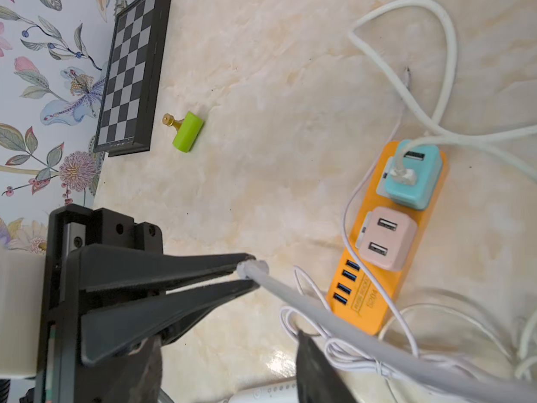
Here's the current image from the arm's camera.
* **axial distance tip to the teal adapter seen at x=423, y=158:** 13 centimeters
* **camera depth of the toothbrush seen at x=274, y=398:** 30 centimeters
* **the toothbrush seen at x=274, y=398 left-right relation to gripper:** right
* **jaw alignment to the teal adapter seen at x=423, y=158:** 14 centimeters right, 2 centimeters up
